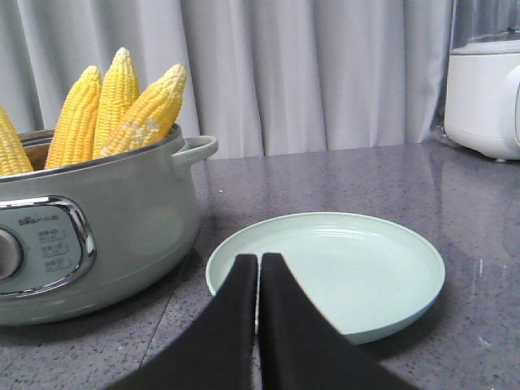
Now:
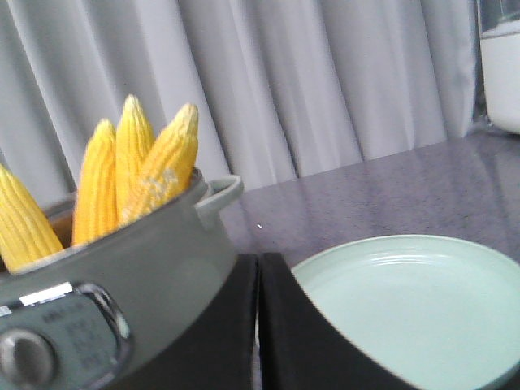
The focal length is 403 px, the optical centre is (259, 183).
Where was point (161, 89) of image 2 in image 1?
[147, 45]
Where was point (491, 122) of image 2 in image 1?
[445, 133]
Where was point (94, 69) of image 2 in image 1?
[83, 12]
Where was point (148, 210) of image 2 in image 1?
[126, 151]
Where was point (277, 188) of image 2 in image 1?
[243, 161]
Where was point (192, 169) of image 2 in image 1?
[173, 124]
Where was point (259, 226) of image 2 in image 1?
[221, 191]
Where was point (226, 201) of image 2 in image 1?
[198, 155]
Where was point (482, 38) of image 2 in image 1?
[451, 54]
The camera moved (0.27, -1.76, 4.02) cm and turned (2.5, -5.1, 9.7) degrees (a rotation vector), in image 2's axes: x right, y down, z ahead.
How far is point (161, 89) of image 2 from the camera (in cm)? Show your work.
Same point in image 1: (147, 45)
Lens distortion: small
With the camera's turn undone = (147, 45) rotated by (-2.5, 5.1, -9.7) degrees = (167, 84)
Disparity in x = 167 - 161 = 6 px, too small to triangulate
Depth ≈ 76.0 cm
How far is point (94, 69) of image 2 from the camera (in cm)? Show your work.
Same point in image 1: (83, 12)
Lens distortion: small
With the camera's turn undone = (83, 12) rotated by (-2.5, 5.1, -9.7) degrees = (103, 65)
Disparity in x = 103 - 94 = 9 px, too small to triangulate
Depth ≈ 76.3 cm
